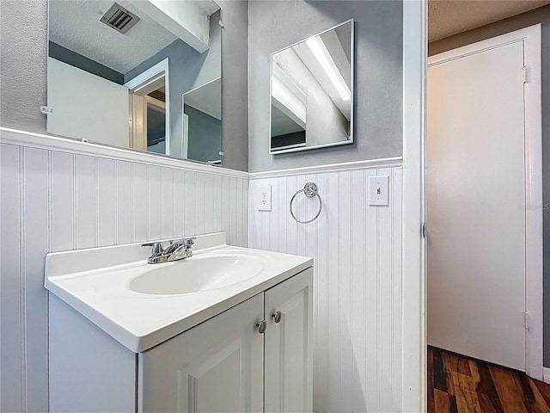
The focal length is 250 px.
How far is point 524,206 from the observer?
1.46 m

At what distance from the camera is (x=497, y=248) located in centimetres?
155

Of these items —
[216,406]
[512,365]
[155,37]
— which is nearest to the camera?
[216,406]

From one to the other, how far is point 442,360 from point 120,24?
7.96 feet

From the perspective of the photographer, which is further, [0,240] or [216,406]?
[0,240]

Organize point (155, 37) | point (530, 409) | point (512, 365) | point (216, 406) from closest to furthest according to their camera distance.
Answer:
1. point (216, 406)
2. point (155, 37)
3. point (530, 409)
4. point (512, 365)

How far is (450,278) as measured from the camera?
170 cm

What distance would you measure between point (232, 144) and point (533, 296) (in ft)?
6.21

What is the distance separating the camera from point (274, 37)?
128cm

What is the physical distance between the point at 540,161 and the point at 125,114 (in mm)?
2080

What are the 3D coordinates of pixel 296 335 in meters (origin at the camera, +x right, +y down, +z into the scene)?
(0.06, 0.39, 0.77)

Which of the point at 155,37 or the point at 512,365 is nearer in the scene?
the point at 155,37

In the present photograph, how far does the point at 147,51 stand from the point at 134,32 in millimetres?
67

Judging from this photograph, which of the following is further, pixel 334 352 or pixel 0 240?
pixel 334 352

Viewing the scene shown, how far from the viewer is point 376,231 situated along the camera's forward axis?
99 cm

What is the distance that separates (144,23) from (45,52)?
38 cm

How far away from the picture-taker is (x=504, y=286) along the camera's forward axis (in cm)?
153

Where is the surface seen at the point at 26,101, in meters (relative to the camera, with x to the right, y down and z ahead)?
(-0.65, -0.27, 0.66)

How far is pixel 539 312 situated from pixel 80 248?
223 cm

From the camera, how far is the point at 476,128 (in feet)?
5.26

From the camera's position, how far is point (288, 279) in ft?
2.48

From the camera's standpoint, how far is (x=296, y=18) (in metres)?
1.21

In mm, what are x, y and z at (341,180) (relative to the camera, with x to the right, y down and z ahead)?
(281, -111, 1067)
